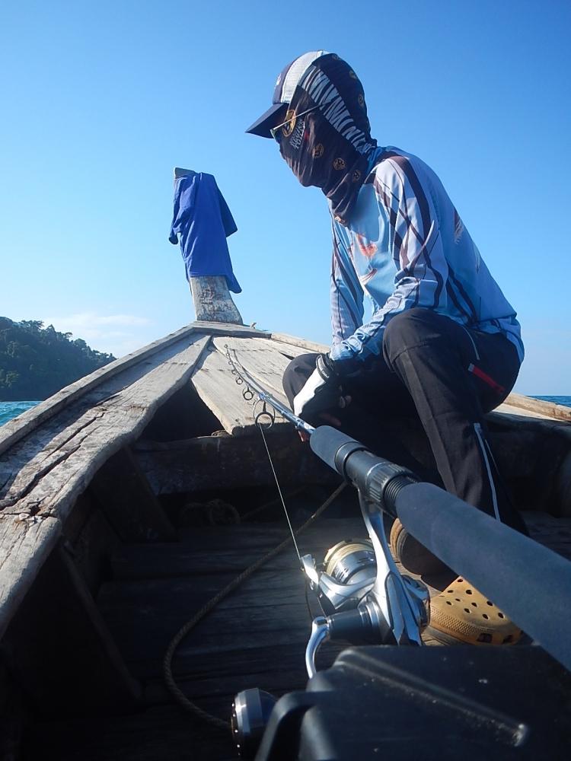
Work out how far the yellow croc shoe at pixel 469,618 is from the spot at 278,126. I need it in m. A rough figure will do. Answer: 1.3
What's the length of the vector from the spot at 322,409 to the patterned face mask at pixel 329,133? I need it in m. A rough figure will do. Answer: 0.7
Say the depth of the yellow croc shoe at pixel 469,618. I need it in m. A rough figure will do. Answer: 1.2
Which is farther out, the blue and white striped sleeve at pixel 404,255 or the spot at 278,126? Answer: spot at 278,126
Which one is closer to the lens, the spot at 544,564 or the patterned face mask, in this image? Answer: spot at 544,564
Checking: how far is the baseball cap from my camera right now? I need it in m. A rough figure will do. Answer: 1.8
Where along the depth axis is the spot at 322,409, counting from the camera? I need it in m. A rough figure will do. Answer: 1.7
How far from the blue and white striped sleeve at pixel 404,255 is the baseball cap at pixel 284,93? I need it in m. A rough figure will do. Answer: 0.6
